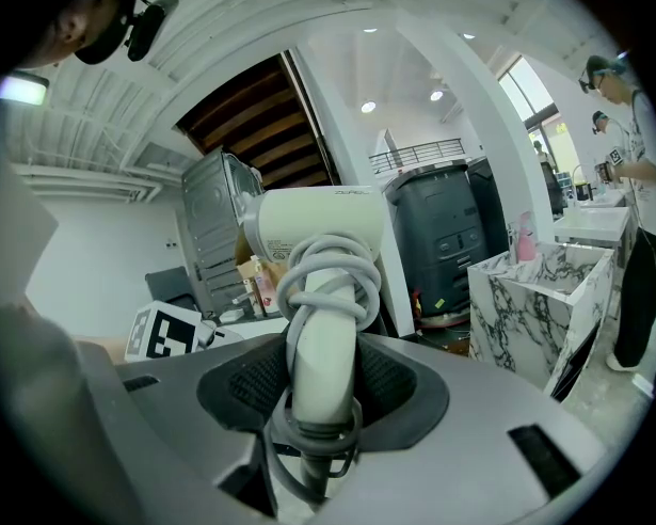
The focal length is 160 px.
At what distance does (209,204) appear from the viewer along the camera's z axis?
0.955m

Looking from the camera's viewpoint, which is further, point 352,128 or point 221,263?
point 221,263

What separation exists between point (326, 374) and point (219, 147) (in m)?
1.436

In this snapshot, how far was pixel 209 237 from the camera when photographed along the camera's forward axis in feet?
3.266

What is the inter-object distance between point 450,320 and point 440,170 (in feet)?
3.014

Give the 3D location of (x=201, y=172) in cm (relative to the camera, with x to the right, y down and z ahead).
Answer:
(-96.0, -67.6, 92.2)

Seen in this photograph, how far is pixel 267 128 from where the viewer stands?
4.513 ft

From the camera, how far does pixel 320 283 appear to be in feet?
0.336

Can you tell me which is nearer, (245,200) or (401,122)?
(245,200)

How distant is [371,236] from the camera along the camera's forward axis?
11.9cm

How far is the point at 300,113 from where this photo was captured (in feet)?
4.295

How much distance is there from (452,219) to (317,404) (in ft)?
3.594

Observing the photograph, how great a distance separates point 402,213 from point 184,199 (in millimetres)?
1641

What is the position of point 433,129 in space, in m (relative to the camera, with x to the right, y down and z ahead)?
(3.363, -4.136, 3.633)

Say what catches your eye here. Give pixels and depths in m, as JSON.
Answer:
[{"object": "white hair dryer", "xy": [314, 226], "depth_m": 0.119}]

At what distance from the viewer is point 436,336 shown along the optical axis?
0.871 metres

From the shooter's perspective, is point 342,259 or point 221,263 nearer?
point 342,259

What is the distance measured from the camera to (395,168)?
430.2 cm
